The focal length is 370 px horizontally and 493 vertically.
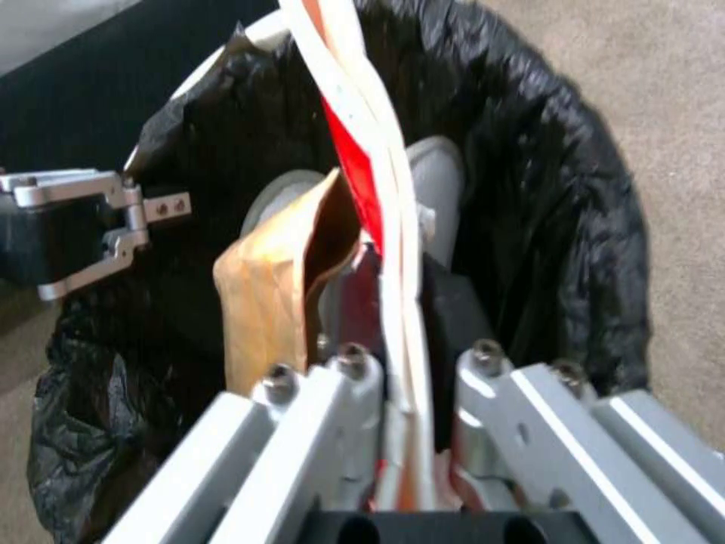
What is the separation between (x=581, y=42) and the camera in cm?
72.1

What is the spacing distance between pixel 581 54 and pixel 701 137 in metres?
0.24

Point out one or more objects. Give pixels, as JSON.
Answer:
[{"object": "red-white snack packet", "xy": [363, 112]}]

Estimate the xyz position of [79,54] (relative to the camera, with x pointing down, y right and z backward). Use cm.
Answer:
(-19.7, -33.9, -43.6)

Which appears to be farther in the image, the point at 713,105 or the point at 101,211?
the point at 713,105

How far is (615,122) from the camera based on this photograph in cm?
61.0

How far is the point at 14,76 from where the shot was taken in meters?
0.42

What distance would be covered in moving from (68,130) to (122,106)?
2.72 inches

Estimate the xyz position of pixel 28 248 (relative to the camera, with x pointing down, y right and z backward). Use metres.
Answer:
(-0.009, -0.162, -0.176)

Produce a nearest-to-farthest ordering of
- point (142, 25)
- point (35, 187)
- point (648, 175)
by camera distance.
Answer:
point (35, 187), point (142, 25), point (648, 175)

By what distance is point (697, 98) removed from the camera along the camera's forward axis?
593mm

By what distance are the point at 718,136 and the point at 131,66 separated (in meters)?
0.84

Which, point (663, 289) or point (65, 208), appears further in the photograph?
point (663, 289)

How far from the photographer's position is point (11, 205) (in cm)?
17.4

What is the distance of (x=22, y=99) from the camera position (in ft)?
1.42

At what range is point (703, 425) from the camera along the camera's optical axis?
0.40 m

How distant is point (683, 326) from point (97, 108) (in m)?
0.77

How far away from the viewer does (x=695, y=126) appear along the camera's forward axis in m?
0.57
